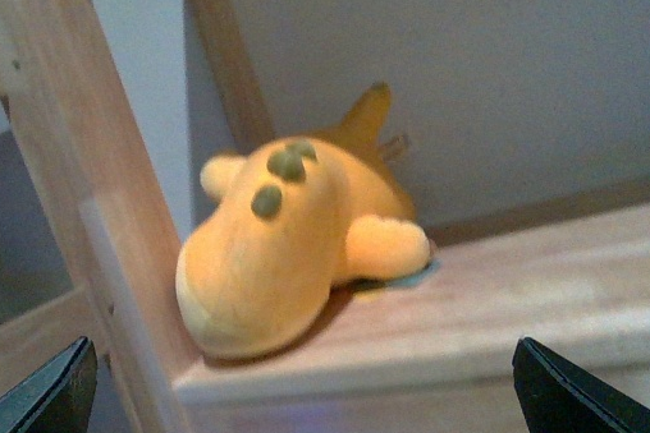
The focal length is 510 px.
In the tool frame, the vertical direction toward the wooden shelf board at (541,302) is down.
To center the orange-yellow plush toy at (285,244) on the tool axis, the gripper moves 0.7 cm right and 7.8 cm down.
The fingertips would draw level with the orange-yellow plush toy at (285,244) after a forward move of 17.8 cm.
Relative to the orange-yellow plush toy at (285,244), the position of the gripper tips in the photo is lower.
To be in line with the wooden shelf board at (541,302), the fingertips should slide 14.4 cm right.
